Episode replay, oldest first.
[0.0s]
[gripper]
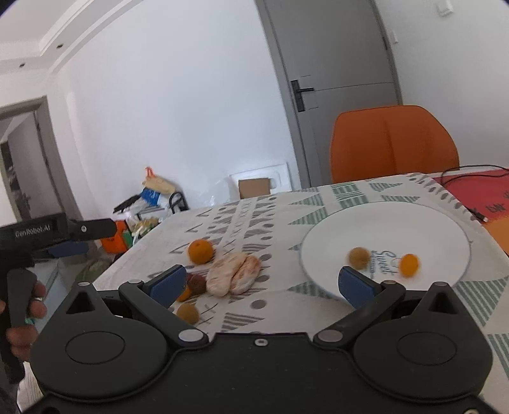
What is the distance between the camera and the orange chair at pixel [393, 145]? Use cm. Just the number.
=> 71.0
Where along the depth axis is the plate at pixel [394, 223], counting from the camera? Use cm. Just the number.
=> 29.8
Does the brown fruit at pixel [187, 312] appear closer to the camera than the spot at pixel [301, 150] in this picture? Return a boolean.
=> True
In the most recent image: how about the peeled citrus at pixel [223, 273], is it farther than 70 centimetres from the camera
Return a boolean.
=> False
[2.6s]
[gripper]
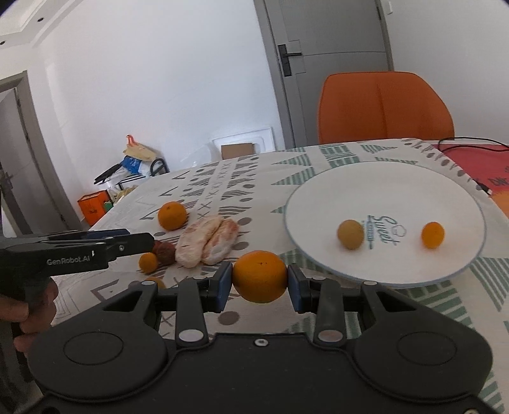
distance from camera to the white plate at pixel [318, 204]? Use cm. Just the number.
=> 26.0
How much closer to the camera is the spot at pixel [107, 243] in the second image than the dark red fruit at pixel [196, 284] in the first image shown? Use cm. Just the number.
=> 13.7
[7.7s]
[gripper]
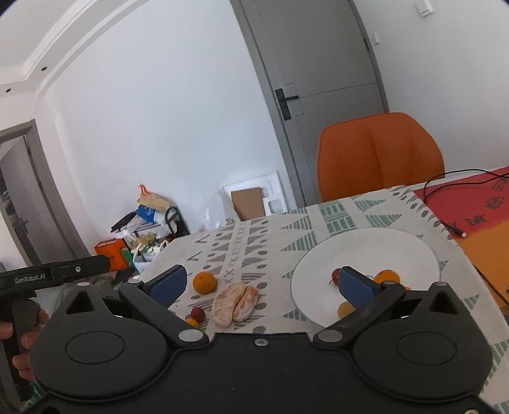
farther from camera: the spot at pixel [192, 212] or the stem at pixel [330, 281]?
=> spot at pixel [192, 212]
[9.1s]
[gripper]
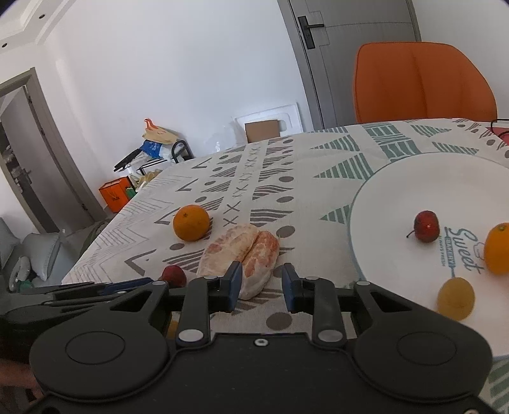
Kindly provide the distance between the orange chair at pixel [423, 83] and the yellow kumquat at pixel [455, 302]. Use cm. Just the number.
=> 68.4
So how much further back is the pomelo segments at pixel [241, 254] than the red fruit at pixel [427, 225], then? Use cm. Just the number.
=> 5.3
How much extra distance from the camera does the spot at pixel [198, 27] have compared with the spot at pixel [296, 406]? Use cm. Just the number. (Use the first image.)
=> 135.6
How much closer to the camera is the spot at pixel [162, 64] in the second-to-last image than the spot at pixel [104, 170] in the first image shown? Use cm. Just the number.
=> 52.6
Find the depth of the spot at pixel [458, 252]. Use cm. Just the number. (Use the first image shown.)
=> 19.0
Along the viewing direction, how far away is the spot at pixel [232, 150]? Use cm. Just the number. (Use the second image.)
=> 171.3
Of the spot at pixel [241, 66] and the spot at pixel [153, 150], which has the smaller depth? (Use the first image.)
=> spot at pixel [241, 66]
